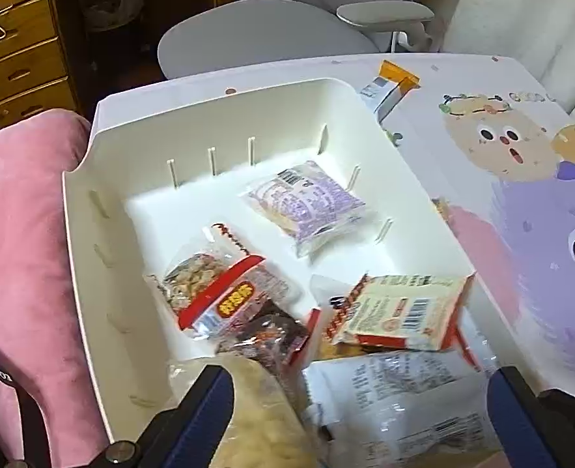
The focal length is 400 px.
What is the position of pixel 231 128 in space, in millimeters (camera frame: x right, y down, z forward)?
(-50, -90, 337)

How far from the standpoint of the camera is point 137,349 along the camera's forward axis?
281 mm

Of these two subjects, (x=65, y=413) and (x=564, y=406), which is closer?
(x=564, y=406)

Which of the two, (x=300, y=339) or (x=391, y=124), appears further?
(x=391, y=124)

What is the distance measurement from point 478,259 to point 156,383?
300 mm

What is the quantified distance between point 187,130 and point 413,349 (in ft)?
0.788

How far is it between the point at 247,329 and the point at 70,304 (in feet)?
0.959

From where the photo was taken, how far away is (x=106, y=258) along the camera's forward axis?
30.6 centimetres

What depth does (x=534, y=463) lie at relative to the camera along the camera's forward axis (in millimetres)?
67

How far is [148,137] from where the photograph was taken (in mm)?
308

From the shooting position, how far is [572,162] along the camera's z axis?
0.446 meters

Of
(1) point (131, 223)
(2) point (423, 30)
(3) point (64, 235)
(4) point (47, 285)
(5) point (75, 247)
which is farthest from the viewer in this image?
(2) point (423, 30)

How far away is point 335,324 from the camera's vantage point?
24.7 cm

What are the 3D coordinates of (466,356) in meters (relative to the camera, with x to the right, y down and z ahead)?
(0.102, 0.071, 0.208)

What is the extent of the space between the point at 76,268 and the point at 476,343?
24.9 cm

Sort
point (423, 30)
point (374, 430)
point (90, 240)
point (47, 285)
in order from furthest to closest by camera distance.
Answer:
1. point (423, 30)
2. point (47, 285)
3. point (90, 240)
4. point (374, 430)

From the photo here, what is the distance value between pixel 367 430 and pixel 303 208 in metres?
0.169

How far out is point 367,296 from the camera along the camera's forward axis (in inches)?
10.07

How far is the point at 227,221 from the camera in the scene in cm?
34.7

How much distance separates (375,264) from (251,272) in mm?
108

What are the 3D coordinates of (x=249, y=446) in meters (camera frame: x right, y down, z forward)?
(-0.021, 0.100, 0.173)

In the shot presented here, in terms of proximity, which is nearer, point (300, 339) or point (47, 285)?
point (300, 339)

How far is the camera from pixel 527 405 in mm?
79
